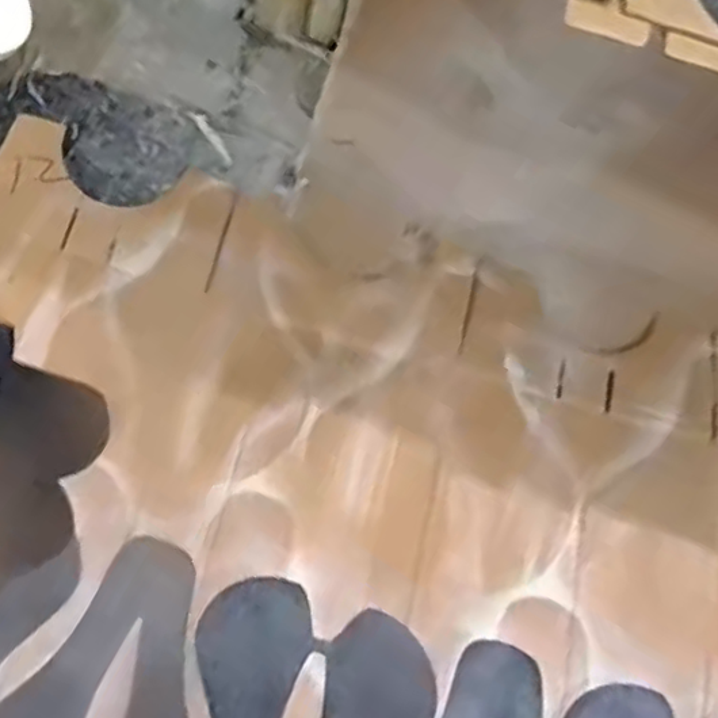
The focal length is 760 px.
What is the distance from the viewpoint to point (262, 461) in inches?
26.60

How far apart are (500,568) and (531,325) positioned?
0.750 ft

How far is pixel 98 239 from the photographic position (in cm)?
69.2

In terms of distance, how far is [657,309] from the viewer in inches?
31.86

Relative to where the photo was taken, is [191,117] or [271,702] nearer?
[271,702]

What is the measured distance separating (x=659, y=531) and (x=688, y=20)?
0.468 m

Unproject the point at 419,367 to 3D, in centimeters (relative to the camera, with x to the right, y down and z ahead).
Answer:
(5.1, 0.7, 73.2)

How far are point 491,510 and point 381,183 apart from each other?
32.5cm

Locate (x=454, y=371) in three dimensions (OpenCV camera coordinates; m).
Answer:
(0.084, 0.011, 0.742)

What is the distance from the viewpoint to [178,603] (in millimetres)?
625

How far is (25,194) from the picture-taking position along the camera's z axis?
0.684m

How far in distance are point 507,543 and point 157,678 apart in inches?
12.52

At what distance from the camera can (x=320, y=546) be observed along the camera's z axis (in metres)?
0.668

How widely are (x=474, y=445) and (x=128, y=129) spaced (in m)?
0.458

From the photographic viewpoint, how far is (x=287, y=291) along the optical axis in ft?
2.388

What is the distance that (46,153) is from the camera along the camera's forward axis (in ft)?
2.294

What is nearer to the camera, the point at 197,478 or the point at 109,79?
the point at 197,478

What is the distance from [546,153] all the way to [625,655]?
1.452ft

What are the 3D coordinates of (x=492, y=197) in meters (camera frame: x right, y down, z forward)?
(0.124, -0.158, 0.764)

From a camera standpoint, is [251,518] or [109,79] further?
[109,79]

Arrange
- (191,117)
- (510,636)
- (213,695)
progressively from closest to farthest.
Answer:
(213,695), (510,636), (191,117)

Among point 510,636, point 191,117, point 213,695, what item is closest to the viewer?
point 213,695

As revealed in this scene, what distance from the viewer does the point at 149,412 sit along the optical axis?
0.659 meters
